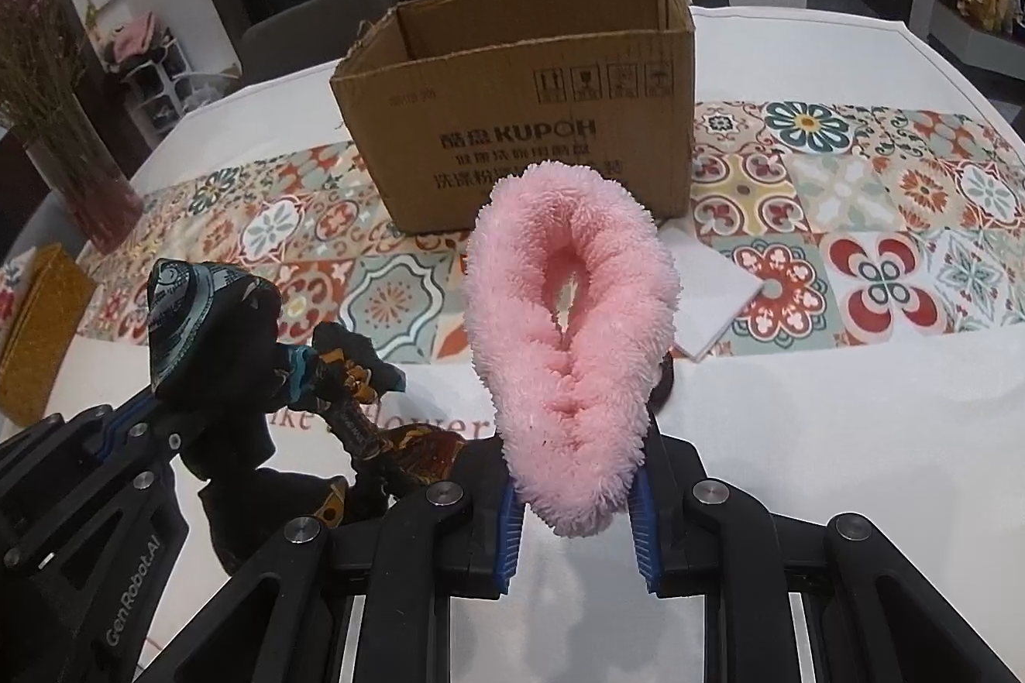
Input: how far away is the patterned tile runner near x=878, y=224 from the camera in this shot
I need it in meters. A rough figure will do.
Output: That's 0.33 m.
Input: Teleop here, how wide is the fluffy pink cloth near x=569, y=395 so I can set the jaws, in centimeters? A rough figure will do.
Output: Around 4 cm, I'd say.
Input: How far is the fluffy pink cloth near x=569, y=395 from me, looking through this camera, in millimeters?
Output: 92 mm or so.
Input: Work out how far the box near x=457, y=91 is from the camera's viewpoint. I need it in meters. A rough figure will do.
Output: That's 0.27 m.
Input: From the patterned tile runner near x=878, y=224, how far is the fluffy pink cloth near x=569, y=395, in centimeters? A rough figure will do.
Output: Estimated: 35 cm.
